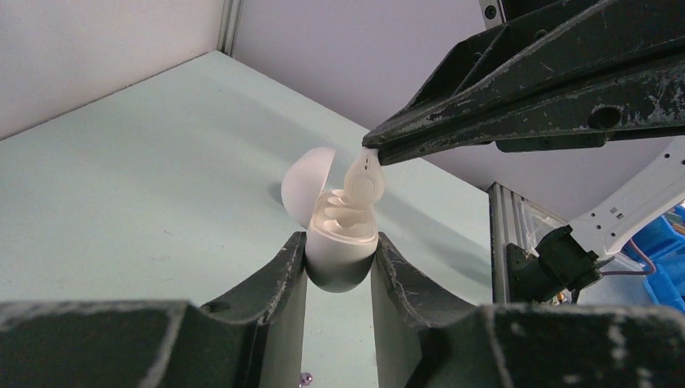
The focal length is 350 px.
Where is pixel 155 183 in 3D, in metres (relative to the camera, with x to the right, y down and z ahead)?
(-0.256, -0.015, 0.483)

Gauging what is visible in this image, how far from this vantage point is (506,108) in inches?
4.86

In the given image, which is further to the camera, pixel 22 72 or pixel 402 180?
pixel 402 180

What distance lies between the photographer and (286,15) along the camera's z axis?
2.538ft

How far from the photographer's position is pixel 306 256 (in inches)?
4.83

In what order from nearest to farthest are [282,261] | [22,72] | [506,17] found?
[282,261] < [506,17] < [22,72]

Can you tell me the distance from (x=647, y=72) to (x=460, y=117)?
5.6cm

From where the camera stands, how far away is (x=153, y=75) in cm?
66.3

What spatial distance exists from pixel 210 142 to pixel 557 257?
0.577 meters

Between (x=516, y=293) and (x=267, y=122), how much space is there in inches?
21.24

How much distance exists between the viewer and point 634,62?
0.108m

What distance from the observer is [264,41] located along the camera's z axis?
0.822 metres

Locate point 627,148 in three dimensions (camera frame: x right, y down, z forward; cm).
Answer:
(59.5, -9.6, 72.2)

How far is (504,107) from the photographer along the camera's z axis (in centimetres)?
12.4

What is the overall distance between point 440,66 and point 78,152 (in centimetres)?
50.2

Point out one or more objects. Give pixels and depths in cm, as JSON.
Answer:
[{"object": "white earbud", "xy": [361, 183], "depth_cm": 13.0}, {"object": "open charging case", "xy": [344, 230], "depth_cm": 11.7}]

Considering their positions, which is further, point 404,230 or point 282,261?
point 404,230

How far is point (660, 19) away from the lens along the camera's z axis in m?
0.100
